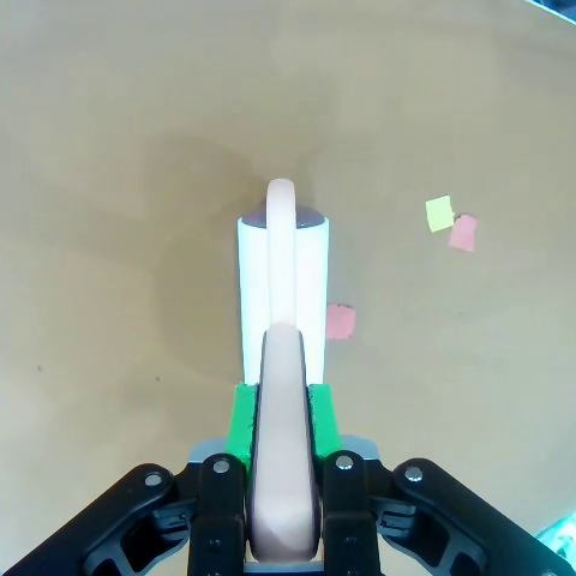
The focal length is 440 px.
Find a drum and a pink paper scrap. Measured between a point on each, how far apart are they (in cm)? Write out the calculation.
Drum: pixel (253, 288), depth ≈ 19.6 cm
Pink paper scrap: pixel (340, 321), depth ≈ 26.6 cm
Difference in the image plane ≈ 5.2 cm
Depth difference = 26.6 - 19.6 = 7.0 cm
Distance = sqrt(difference in the image plane^2 + depth difference^2) = sqrt(5.2^2 + 7.0^2) = 8.7 cm
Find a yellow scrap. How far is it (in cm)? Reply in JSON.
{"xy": [441, 213], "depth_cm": 25.5}
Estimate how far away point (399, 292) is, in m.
0.269
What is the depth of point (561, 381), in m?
0.352
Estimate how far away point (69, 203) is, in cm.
20.5
